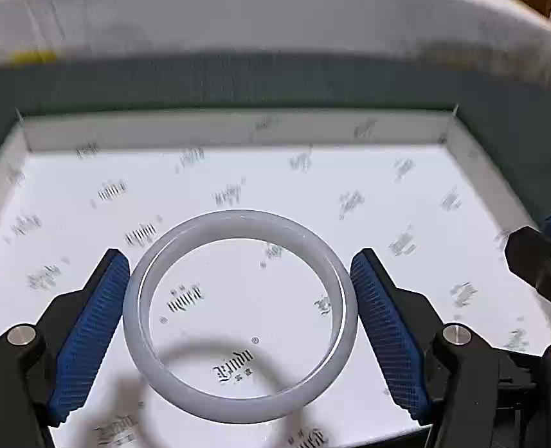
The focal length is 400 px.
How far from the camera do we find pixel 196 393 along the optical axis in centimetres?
9.7

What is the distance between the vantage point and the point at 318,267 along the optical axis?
123mm

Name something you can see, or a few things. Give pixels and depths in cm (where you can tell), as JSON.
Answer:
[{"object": "white box", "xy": [22, 135], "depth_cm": 23.1}, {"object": "white bangle", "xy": [238, 313]}]

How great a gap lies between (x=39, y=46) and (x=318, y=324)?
45.8 cm

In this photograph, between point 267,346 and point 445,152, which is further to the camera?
point 445,152

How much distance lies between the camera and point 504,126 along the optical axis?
0.35 m

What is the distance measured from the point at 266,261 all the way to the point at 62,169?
151 millimetres

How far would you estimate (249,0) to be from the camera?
1.336 feet

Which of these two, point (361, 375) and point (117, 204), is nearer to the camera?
point (361, 375)

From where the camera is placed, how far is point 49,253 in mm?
193

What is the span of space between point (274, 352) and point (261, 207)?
9.2cm

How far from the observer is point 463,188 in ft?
0.87

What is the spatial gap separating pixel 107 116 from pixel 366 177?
0.585ft

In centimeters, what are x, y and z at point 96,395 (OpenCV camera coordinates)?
(-7.4, 7.8, 14.8)

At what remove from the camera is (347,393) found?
16.4cm

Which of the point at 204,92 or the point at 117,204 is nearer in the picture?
the point at 117,204

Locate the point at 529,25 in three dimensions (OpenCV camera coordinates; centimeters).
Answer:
(40.5, -28.2, 46.4)

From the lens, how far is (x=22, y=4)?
0.36 metres
